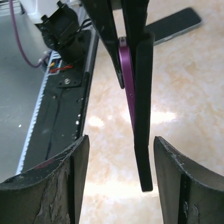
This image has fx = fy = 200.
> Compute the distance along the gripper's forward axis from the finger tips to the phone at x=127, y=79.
Still 3.4 cm.
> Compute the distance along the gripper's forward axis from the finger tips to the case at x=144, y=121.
Still 2.0 cm.
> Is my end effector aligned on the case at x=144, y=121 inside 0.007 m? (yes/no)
no
